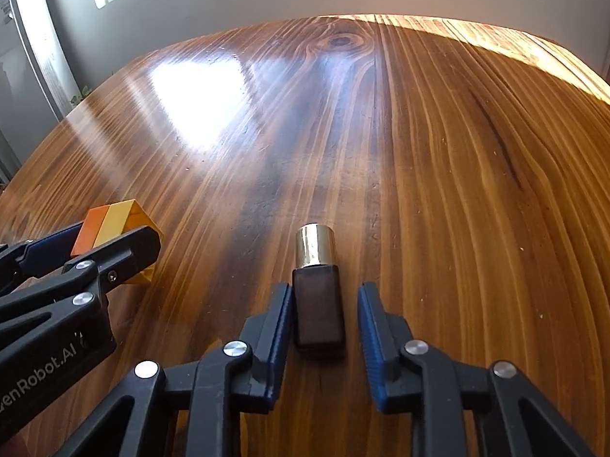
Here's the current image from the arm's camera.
How far does the bricks at (x=108, y=221) sit from the small dark bottle at (x=319, y=311)? Report lengths in mm. Number only. 113
Find the true width of the shiny gold cap. Report lengths in mm. Number only. 18
Give me the range from the camera to the small dark bottle. Report lengths in mm. Number only. 114
